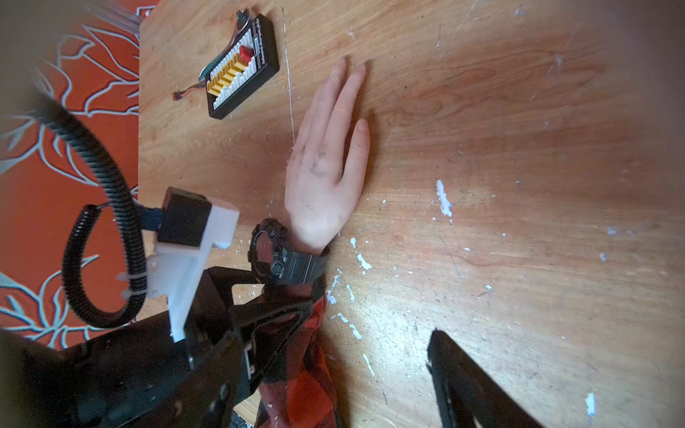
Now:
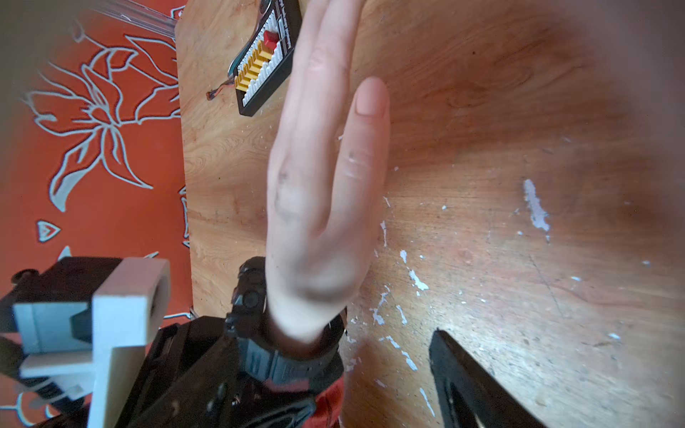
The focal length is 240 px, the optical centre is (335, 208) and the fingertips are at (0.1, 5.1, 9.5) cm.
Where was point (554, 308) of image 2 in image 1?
[454, 272]
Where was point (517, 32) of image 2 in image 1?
[433, 77]
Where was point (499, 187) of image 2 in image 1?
[421, 186]
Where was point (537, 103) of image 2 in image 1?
[444, 127]
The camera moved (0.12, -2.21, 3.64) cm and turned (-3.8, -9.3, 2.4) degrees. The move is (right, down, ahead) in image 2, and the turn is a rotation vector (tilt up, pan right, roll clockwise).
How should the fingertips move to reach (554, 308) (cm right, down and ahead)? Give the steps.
Same point in image 1: (454, 272)
Lens distortion: small
Without the rotation = (454, 272) rotated by (3.8, 9.3, -2.4) degrees = (507, 255)
Shift in y = 255 - 308 = -53 px
Pixels from centre = 255 - 208 = 47 px
Depth = (focal length · move down - pixels from centre · move ahead) / shift = (240 · (-2.21) - 47 · 3.64) / (-53) = (-530.4 - 171.08) / (-53) = -701.48 / (-53) = 13.2 cm
Right of the camera ≈ 12.1 cm
Down from the camera ≈ 5.1 cm
Offset = (right, down, depth) - fingertips = (12.1, 5.1, 13.2) - (0.1, 5.1, 9.5) = (12.0, 0.0, 3.7) cm
Between the fingers? no
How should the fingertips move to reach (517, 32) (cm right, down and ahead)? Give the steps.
Same point in image 1: (433, 77)
Lens distortion: small
Without the rotation = (433, 77) rotated by (3.8, 9.3, -2.4) degrees = (481, 37)
Shift in x = 481 - 517 = -36 px
Pixels from centre = 481 - 335 = 146 px
Depth = (focal length · move right - pixels from centre · move ahead) / shift = (240 · 0.12 - 146 · 3.64) / (-36) = (28.8 - 531.44) / (-36) = -502.64 / (-36) = 14.0 cm
Right of the camera ≈ 10.7 cm
Down from the camera ≈ -9.7 cm
Offset = (right, down, depth) - fingertips = (10.7, -9.7, 14.0) - (0.1, 5.1, 9.5) = (10.6, -14.8, 4.5) cm
Between the fingers? no
